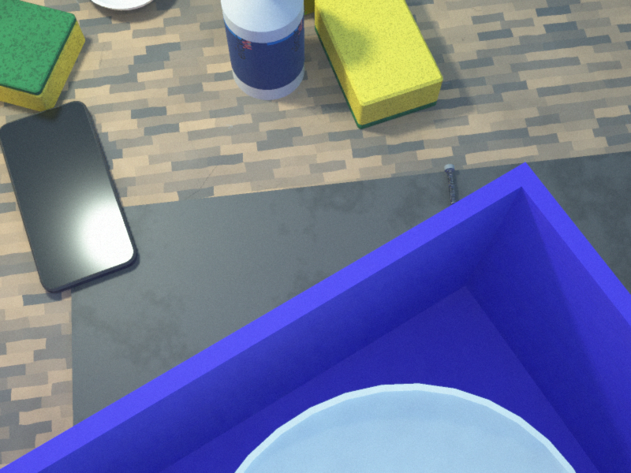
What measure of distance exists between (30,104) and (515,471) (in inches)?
17.60

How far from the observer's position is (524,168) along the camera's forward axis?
1.407 ft

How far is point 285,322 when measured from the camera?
15.65 inches

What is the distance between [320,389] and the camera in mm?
553

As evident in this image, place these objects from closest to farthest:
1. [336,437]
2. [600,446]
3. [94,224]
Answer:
[336,437]
[600,446]
[94,224]

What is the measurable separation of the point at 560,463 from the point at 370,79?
327 mm

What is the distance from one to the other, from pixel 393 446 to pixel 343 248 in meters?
0.199

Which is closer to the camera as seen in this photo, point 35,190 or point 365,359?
point 365,359

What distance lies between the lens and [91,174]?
60.6 cm

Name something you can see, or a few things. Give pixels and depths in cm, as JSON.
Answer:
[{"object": "phone", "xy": [66, 197], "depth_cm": 59.9}]

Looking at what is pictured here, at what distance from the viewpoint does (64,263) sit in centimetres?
58.0

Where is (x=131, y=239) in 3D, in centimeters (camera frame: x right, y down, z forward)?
(-13.3, 0.2, 58.8)

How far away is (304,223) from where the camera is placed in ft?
1.971

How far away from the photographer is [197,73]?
2.135 feet

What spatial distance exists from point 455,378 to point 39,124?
364 millimetres

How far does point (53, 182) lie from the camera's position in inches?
23.74

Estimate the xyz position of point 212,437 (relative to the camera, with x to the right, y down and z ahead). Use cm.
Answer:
(-6.7, 13.1, 53.1)

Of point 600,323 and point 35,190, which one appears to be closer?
point 600,323
